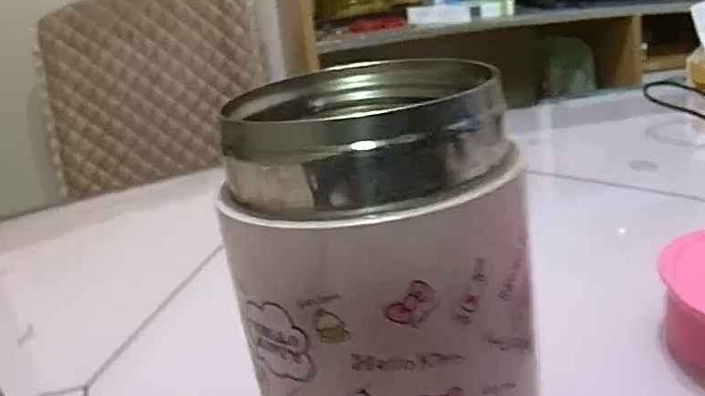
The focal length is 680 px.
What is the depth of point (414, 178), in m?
0.153
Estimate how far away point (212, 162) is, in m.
1.203
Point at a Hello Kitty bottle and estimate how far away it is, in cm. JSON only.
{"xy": [374, 214], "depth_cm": 15.1}
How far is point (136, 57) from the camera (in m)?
1.108
